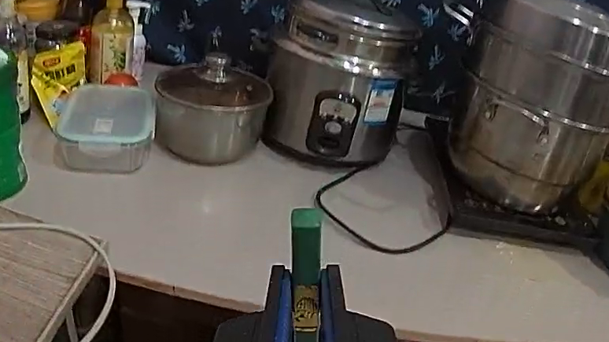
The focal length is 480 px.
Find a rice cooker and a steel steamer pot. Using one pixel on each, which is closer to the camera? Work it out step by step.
Rice cooker: pixel (341, 62), depth ≈ 71.5 cm
Steel steamer pot: pixel (550, 66), depth ≈ 59.7 cm
Compare the depths: 59.7 < 71.5
Closer to the camera: steel steamer pot
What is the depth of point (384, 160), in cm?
87.8
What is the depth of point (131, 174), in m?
0.686
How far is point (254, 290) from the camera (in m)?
0.536
